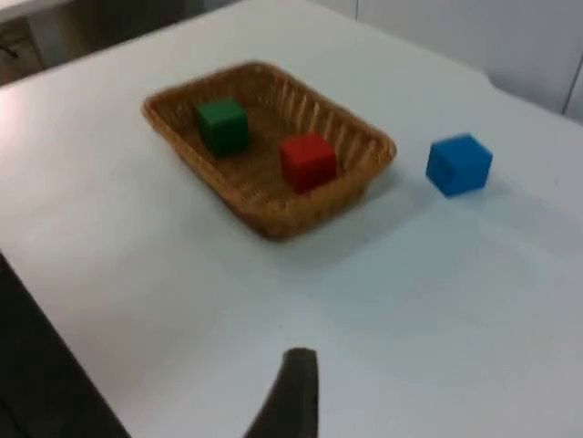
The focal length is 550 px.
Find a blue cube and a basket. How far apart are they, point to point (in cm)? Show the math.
Blue cube: at (458, 163), depth ≈ 60.6 cm
Basket: at (273, 224), depth ≈ 56.2 cm
Difference across the image ≈ 21.1 cm
Depth difference = 60.6 - 56.2 = 4.4 cm
Total distance = √(difference across the image² + depth difference²) = √(21.1² + 4.4²) = 21.6 cm
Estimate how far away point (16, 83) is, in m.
0.862
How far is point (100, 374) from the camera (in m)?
0.486
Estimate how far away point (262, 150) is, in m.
0.702
